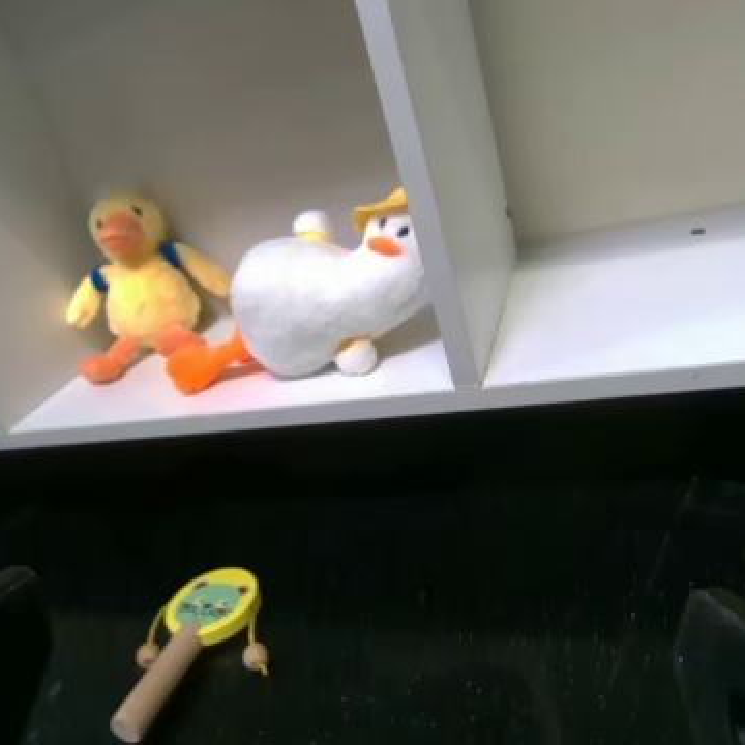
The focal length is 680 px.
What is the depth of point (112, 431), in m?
0.407
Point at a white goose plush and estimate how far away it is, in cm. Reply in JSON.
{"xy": [323, 301], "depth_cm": 35.0}
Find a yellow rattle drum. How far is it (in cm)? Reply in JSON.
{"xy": [193, 634], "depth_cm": 32.9}
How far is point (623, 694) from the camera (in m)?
0.257
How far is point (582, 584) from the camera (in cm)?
30.9
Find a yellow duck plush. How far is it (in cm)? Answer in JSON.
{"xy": [135, 280], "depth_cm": 46.8}
